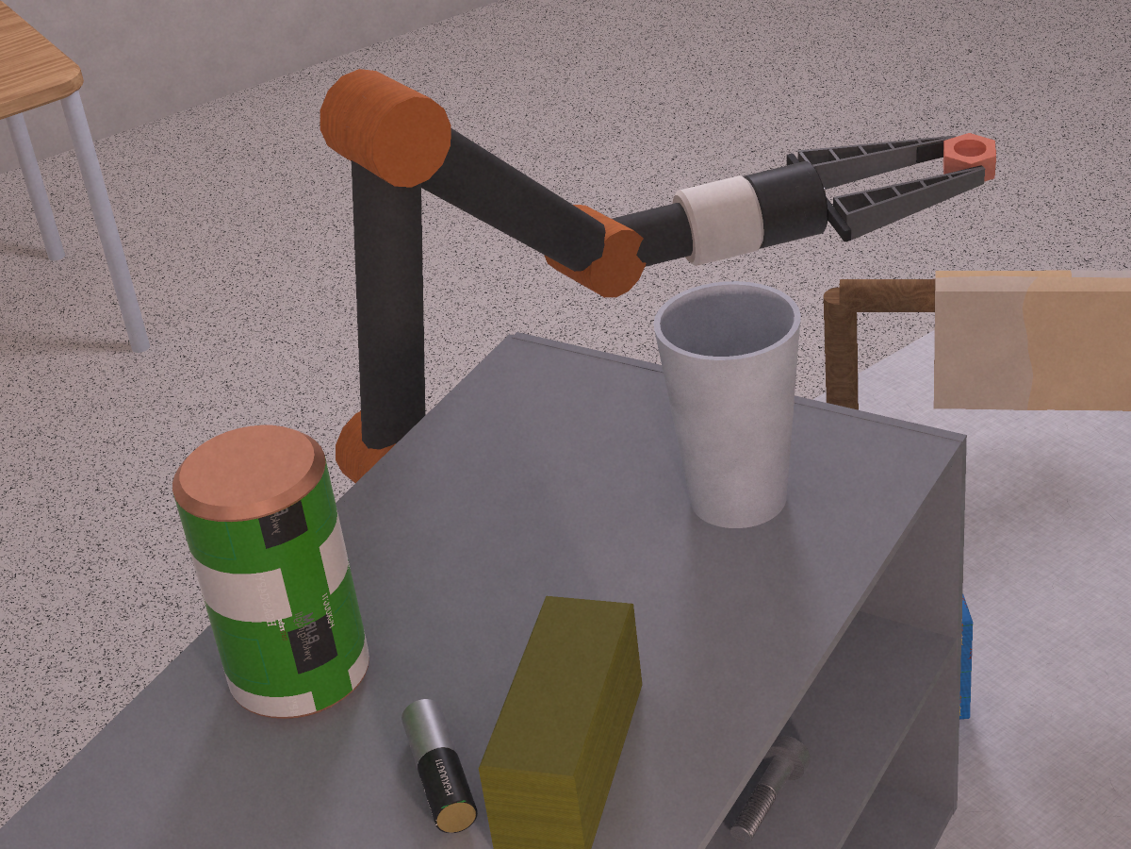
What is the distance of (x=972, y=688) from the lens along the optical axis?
1.19 metres

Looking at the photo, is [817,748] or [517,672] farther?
[817,748]

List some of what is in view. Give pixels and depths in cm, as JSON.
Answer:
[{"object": "nut", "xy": [970, 154], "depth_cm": 141.7}, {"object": "cup", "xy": [731, 395], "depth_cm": 85.0}]

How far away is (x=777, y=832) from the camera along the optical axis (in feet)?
3.02

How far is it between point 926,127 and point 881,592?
2.25m

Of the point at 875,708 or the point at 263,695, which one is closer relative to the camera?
the point at 263,695

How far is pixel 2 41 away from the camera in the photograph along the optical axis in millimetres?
2684

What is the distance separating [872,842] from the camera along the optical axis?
1084 mm

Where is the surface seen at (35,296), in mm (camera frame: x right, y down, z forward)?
(-868, -209, 2995)

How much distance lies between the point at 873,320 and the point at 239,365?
37.26 inches

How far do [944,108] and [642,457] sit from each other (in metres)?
2.40

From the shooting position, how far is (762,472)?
885 millimetres

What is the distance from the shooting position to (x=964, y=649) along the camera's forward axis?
44.54 inches

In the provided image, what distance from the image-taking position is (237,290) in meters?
2.94

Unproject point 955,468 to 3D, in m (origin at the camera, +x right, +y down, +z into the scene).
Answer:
(0.204, 0.023, 0.956)

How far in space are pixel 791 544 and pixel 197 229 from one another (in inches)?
93.98

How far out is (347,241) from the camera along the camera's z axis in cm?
303.5

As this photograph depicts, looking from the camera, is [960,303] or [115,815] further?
[960,303]
